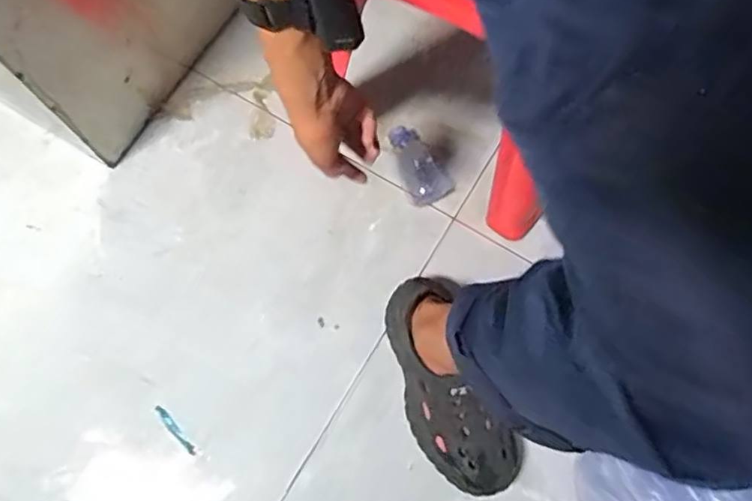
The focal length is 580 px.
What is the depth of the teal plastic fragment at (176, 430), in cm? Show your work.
Edge pixels: (156, 405), (194, 455)
Actual size ≈ 8.3 cm
Apparent size = √((194 − 156)² + (455 − 405)²) = 63 px
Depth = focal length × actual size / apparent size = 580 × 8.3 / 63 = 76.4 cm
